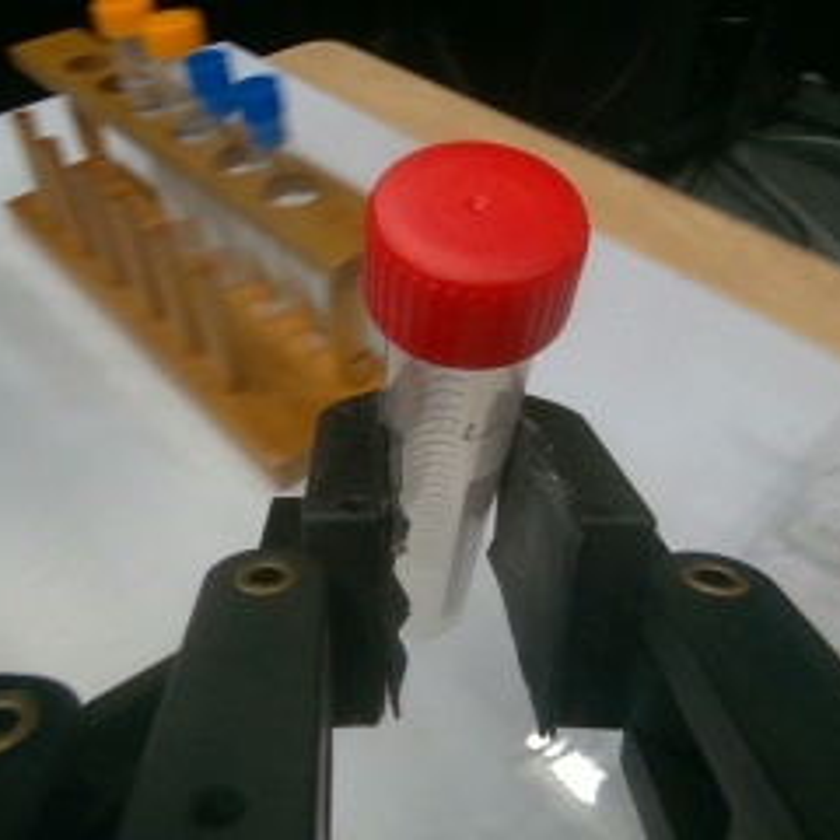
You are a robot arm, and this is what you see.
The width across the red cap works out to 17 millimetres.
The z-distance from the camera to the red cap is 61 millimetres.
